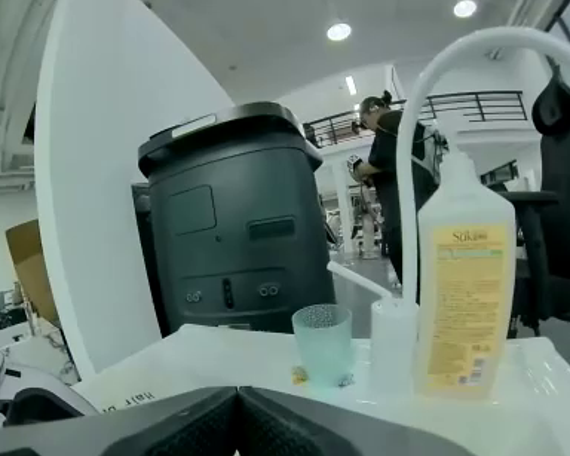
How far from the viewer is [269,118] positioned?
0.56 m

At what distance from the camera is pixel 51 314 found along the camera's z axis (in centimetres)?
90.9

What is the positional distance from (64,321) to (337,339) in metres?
0.71

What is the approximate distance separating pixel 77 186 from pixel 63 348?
22.38 inches

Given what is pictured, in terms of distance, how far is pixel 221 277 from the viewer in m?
0.59

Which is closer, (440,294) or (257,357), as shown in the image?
(440,294)

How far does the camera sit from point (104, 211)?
0.50 m

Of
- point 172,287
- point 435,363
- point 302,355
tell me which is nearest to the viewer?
point 435,363

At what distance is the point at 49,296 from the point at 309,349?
1716 mm

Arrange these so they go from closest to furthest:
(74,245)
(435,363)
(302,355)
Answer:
(435,363) → (302,355) → (74,245)

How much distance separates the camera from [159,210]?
63.4 centimetres

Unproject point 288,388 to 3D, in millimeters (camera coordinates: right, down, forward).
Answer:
(13, 220, 263)

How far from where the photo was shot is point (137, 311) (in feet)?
1.73

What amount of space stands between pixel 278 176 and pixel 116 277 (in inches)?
20.36

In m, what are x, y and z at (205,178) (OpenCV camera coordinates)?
(-0.214, -0.141, 0.598)

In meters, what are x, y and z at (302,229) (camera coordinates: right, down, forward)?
(0.044, 0.003, 0.592)

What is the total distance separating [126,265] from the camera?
20.83 inches

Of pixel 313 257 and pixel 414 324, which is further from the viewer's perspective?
pixel 313 257

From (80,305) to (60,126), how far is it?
0.47 m

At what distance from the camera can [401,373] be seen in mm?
221

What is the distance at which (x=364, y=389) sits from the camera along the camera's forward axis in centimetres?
24.0

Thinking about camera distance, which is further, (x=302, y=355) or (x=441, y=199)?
(x=302, y=355)

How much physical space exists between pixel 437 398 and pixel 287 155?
0.59 m
